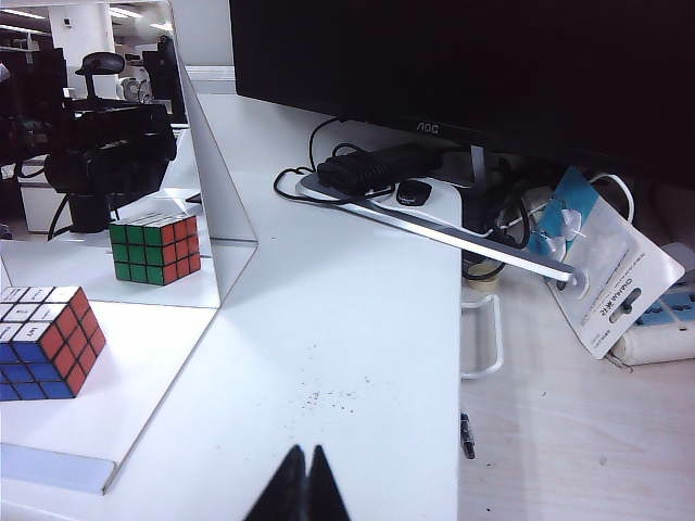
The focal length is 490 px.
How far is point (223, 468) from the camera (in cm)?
29.9
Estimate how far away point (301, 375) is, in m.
0.356
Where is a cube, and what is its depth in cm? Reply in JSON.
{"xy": [51, 337], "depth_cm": 32.6}
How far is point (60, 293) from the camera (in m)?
0.351
